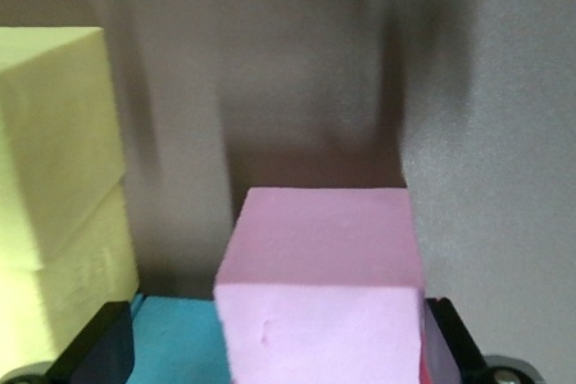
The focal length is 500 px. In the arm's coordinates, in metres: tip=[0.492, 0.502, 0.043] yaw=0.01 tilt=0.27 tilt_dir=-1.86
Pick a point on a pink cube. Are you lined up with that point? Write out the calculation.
Pink cube: at (318, 285)
Going straight down, the gripper lands at: (279, 304)
Gap right in the picture: about 0.013 m
Gap up in the picture: about 0.019 m
Picture right, in the arm's axes = (cos(yaw), sin(yaw)) = (cos(0.01), sin(0.01)) = (1.000, 0.010)
Picture up, in the arm's axes = (-sin(yaw), cos(yaw)) = (-0.010, 1.000)
Move = gap right * picture right + gap up * picture up = 0.013 * (1.000, 0.010) + 0.019 * (-0.010, 1.000) = (0.013, 0.019) m
New position = tip + move = (0.492, 0.502) + (0.013, 0.019) = (0.505, 0.521) m
Length of the move = sqrt(0.013^2 + 0.019^2) = 0.023 m
Lined up (within 0.02 m)? 0.023 >= 0.02, so no
